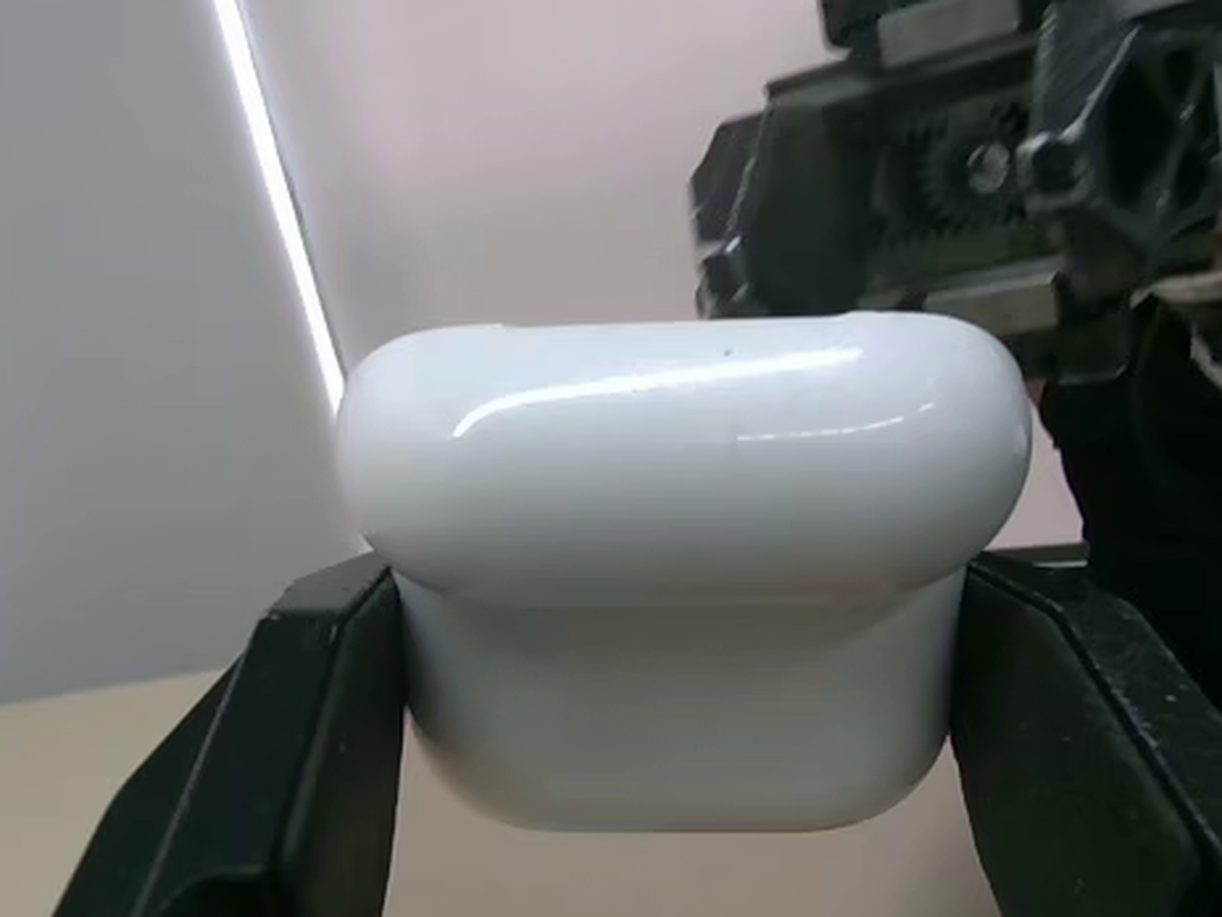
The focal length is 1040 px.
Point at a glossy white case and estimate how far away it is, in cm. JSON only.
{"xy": [678, 544], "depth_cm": 7.7}
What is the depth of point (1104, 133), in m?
0.115
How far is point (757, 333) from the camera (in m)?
0.080
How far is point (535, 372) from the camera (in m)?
0.080
